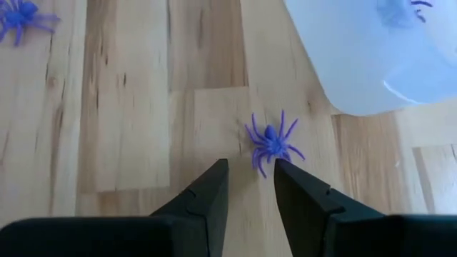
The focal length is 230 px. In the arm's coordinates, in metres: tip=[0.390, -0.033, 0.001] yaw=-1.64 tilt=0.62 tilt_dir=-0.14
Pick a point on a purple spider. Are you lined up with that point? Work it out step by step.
Purple spider: pixel (271, 143)
Going straight down, the gripper lands at: (253, 168)
Offset right in the image ~ 0.009 m
Offset up in the image ~ 0.014 m
Image right, in the arm's axes = (cos(yaw), sin(yaw)) = (cos(-1.64), sin(-1.64)) = (-0.069, -0.998)
Image up, in the arm's axes = (-sin(yaw), cos(yaw)) = (0.998, -0.069)
Move = offset right * image right + offset up * image up = 0.009 * (-0.069, -0.998) + 0.014 * (0.998, -0.069) = (0.013, -0.010) m
Target = tip + move = (0.390, -0.033) + (0.013, -0.010) = (0.403, -0.043) m
Length of the move = sqrt(0.013**2 + (-0.010)**2) = 0.016 m
Lined up (within 0.02 m)? 0.016 < 0.02, so yes
